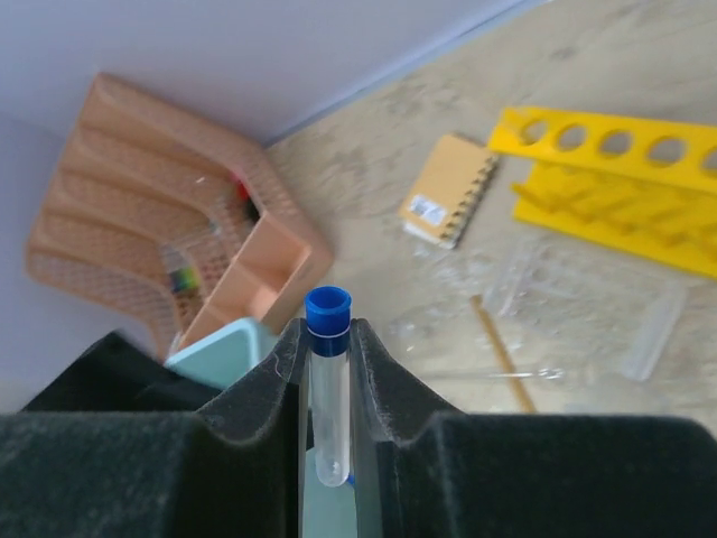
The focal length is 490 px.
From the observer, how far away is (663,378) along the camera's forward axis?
0.365 m

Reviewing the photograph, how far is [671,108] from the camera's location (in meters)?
0.402

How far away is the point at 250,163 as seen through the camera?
733mm

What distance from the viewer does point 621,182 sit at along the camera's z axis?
0.403 m

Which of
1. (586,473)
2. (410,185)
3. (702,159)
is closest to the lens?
(586,473)

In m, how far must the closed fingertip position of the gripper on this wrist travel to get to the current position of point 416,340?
0.387

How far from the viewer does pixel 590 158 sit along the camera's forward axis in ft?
1.131

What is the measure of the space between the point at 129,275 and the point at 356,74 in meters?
0.479

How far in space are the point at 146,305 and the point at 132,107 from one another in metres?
0.330

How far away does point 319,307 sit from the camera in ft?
0.439

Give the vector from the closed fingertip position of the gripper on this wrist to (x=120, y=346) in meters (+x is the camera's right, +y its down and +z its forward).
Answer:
(-0.110, 0.021, 0.087)

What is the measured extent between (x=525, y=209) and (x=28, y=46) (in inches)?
26.06

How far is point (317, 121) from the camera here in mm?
739

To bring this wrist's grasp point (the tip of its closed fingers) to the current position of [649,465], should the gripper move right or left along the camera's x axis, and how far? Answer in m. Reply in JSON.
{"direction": "right", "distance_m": 0.028}

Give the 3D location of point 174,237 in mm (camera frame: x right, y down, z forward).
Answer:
(-309, -53, 799)

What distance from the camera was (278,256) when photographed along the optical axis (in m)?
0.679

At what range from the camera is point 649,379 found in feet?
1.218

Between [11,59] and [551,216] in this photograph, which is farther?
[11,59]

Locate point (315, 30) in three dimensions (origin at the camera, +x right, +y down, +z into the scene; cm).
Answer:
(-5.3, -29.0, 59.4)

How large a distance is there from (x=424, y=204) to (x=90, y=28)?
47.1cm

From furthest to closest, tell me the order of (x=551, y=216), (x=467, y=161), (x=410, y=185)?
(x=410, y=185) → (x=467, y=161) → (x=551, y=216)

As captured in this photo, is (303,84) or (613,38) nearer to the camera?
(613,38)

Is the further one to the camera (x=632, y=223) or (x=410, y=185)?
(x=410, y=185)

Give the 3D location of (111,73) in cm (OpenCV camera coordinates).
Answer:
(-35.2, -27.8, 67.4)

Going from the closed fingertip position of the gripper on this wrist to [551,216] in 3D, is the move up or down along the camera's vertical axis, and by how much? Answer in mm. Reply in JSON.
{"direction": "up", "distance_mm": 63}

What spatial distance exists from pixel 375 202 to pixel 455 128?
0.129m

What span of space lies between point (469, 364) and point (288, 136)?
19.30 inches
